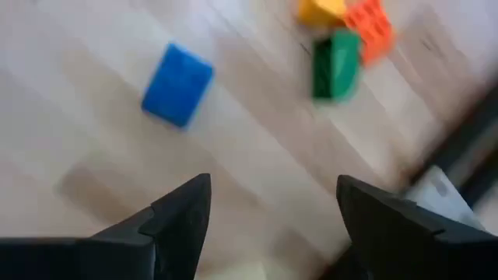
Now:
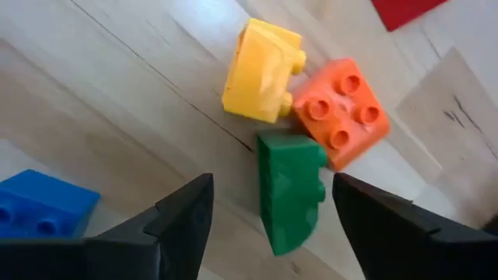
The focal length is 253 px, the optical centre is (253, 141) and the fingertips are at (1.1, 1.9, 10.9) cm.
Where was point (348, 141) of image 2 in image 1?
[373, 41]
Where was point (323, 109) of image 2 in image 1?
[360, 18]
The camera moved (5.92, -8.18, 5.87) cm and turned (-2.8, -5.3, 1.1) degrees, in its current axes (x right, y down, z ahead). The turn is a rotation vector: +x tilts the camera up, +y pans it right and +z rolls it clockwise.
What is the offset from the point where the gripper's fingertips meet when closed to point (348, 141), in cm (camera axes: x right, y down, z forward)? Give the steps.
Match in image 1: (373, 41)
Lens distortion: small
Corrected for the turn = (373, 41) rotated by (2.8, 5.3, -1.1) degrees = (404, 18)
Parallax in y = 18 − 141 = -123 px
Pixels from centre = 18 − 141 = -123 px
Depth = (focal length × move down − pixels from centre × move ahead) ÷ parallax = (253 × (-8.18) − (-123) × 5.87) ÷ (-123) = (-2069.54 − (-722.01)) ÷ (-123) = -1347.53 ÷ (-123) = 11.0 cm
Right of the camera = (x − centre x) × depth ÷ focal length = (348 − 253) × 11.0 ÷ 253 = 4.1 cm
Down from the camera = (y − centre y) × depth ÷ focal length = (141 − 141) × 11.0 ÷ 253 = 0.0 cm
Offset = (right, down, depth) − fingertips = (4.1, 0.0, 11.0) − (1.1, 1.9, 10.9) = (3.0, -1.9, 0.1) cm
Between the fingers? maybe
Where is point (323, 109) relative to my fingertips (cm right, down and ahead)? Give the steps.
Match in image 1: (360, 18)
Lens distortion: small
Corrected for the turn = (360, 18) rotated by (2.8, 5.3, -1.1) degrees = (389, -6)
Parallax in y = -6 − 109 = -115 px
Pixels from centre = -6 − 141 = -147 px
Depth = (focal length × move down − pixels from centre × move ahead) ÷ parallax = (253 × (-8.18) − (-147) × 5.87) ÷ (-115) = (-2069.54 − (-862.89)) ÷ (-115) = -1206.65 ÷ (-115) = 10.5 cm
Right of the camera = (x − centre x) × depth ÷ focal length = (323 − 253) × 10.5 ÷ 253 = 2.9 cm
Down from the camera = (y − centre y) × depth ÷ focal length = (109 − 141) × 10.5 ÷ 253 = -1.3 cm
Offset = (right, down, depth) − fingertips = (2.9, -1.3, 10.5) − (1.1, 1.9, 10.9) = (1.8, -3.2, -0.4) cm
Between the fingers? no
